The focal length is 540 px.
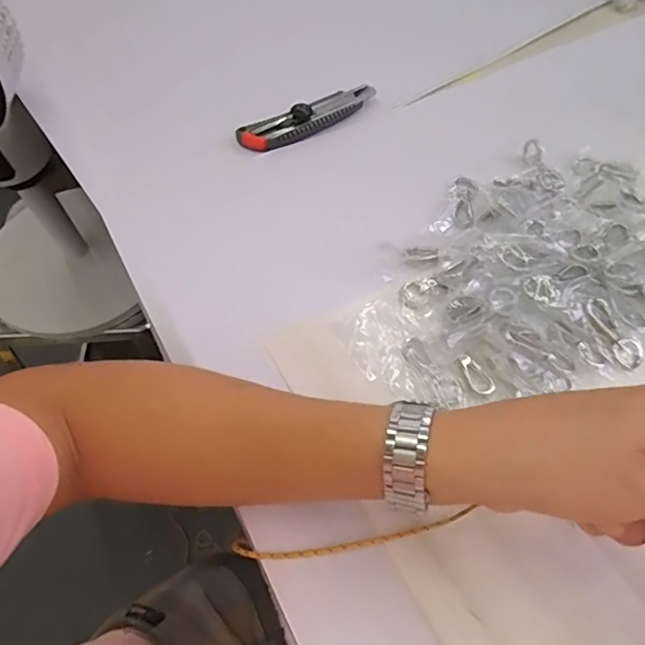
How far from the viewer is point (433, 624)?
30.9 centimetres

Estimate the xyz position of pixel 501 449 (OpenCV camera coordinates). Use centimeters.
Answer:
(8.4, 6.0, 25.1)

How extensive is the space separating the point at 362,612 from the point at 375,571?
0.078 feet

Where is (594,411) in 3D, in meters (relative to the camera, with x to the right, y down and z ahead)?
(0.127, 0.042, 0.250)

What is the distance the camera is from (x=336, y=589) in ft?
1.050

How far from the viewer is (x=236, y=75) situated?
101.2 centimetres

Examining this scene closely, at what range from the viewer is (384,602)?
317mm

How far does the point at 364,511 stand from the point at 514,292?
19.6cm

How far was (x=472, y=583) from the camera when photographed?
1.029 feet

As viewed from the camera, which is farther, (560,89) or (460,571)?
(560,89)

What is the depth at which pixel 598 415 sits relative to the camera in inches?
9.79

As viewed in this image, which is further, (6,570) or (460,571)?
(6,570)

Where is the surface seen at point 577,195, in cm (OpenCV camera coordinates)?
(22.6, -11.3, 47.4)

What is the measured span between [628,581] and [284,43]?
1.030 metres

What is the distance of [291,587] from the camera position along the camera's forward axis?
321 mm

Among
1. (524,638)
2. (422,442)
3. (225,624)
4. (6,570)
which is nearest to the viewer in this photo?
(422,442)

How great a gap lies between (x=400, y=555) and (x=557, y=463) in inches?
4.84

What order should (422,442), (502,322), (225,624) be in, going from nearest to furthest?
(422,442)
(502,322)
(225,624)

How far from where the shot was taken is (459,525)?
0.327 meters

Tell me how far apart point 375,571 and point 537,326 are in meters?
0.203

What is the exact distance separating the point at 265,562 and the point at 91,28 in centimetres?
92.1

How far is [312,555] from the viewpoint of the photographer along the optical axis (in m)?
0.323

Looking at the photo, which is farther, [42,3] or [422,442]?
[42,3]
